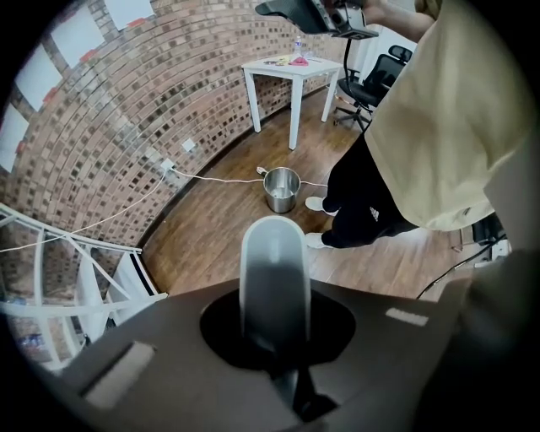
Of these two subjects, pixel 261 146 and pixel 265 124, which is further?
pixel 265 124

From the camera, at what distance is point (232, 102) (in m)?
0.93

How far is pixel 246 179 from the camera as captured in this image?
3.870 feet

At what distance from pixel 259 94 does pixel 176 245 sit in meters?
1.72

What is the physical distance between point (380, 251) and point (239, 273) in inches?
47.48

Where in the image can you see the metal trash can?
[280, 188]

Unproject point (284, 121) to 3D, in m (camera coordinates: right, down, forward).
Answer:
(0.149, -1.157, 1.453)

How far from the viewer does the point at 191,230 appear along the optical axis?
40.76 inches

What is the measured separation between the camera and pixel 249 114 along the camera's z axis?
1.17 m

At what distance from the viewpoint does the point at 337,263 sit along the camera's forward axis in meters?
0.90

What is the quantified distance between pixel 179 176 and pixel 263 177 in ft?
2.61

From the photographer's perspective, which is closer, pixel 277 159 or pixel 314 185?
pixel 314 185

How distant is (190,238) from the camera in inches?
39.88

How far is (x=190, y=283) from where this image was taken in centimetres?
88.5

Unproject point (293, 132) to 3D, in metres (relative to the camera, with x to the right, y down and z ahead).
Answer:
(0.188, -0.748, 1.085)

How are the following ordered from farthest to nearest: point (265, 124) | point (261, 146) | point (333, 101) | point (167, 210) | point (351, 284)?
point (333, 101) > point (265, 124) > point (261, 146) > point (167, 210) > point (351, 284)

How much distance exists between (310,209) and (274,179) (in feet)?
1.28

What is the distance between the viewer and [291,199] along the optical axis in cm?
85.5
